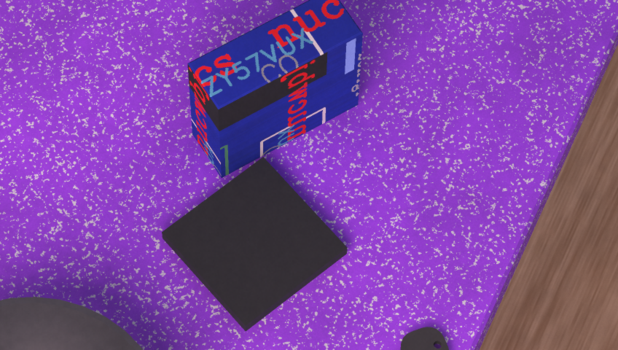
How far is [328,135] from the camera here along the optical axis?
121.0cm

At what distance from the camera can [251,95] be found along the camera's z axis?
1139mm

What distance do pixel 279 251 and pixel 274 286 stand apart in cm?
1.9

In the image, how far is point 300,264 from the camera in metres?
1.170

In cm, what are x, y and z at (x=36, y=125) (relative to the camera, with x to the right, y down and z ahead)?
(-13.7, -2.5, 121.0)

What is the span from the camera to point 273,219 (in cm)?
118.1

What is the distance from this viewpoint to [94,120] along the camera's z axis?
121.2cm

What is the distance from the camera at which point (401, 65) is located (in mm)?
1228

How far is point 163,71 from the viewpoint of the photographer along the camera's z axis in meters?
1.225

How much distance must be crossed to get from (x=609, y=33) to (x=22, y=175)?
309 mm

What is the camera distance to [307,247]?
117.4cm

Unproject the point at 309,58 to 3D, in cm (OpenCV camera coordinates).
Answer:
(0.0, -5.5, 114.3)

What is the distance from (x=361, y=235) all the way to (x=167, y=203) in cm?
9.8

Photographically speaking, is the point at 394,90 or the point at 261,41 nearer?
the point at 261,41

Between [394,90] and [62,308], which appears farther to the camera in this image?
[394,90]

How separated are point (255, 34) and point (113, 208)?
11.8 centimetres

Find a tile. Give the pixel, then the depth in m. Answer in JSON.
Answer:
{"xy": [254, 243], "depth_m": 1.175}
